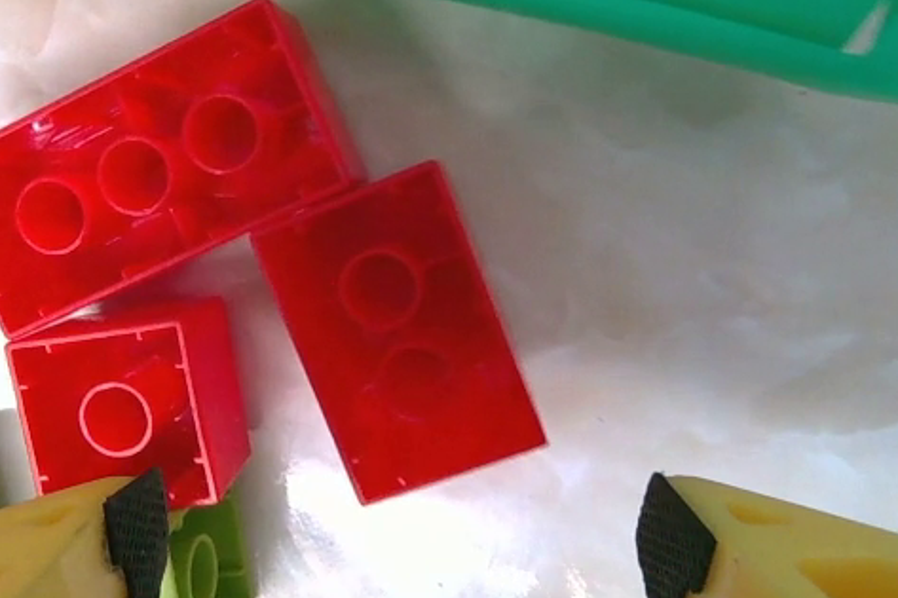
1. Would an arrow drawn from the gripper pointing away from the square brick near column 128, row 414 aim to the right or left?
right
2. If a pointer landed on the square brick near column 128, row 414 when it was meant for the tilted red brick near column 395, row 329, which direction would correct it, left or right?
right
